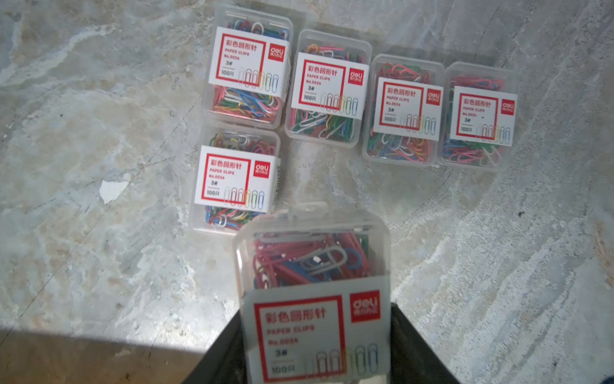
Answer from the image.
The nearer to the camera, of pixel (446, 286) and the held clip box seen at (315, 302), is the held clip box seen at (315, 302).
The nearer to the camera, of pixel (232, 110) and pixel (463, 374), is pixel (232, 110).
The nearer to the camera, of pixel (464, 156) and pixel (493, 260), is pixel (464, 156).
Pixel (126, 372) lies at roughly 6.8 inches from the camera.
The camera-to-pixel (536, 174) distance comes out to 7.3 inches.
